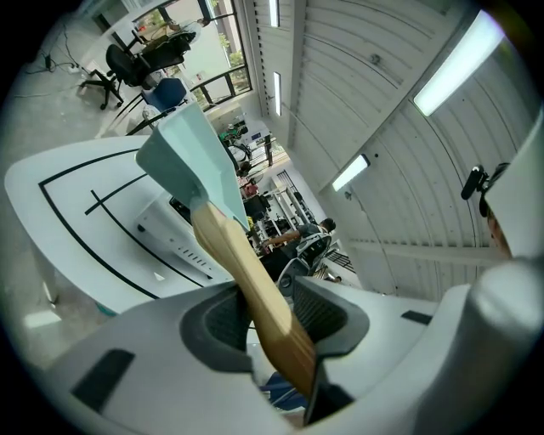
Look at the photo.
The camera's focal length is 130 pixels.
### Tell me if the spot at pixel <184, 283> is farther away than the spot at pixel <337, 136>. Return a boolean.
false

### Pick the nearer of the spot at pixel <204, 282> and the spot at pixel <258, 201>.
the spot at pixel <204, 282>

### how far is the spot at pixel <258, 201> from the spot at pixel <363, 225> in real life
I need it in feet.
~8.6 ft

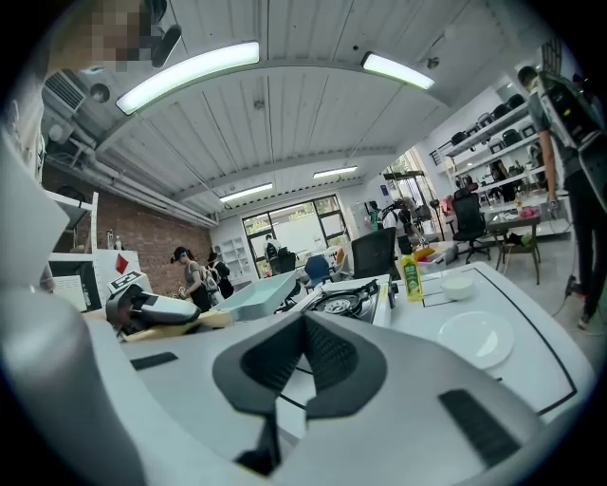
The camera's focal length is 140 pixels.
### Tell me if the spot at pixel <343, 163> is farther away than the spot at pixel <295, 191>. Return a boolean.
false

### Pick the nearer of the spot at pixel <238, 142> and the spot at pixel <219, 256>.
the spot at pixel <238, 142>

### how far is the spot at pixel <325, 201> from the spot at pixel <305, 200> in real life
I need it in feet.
~2.1 ft

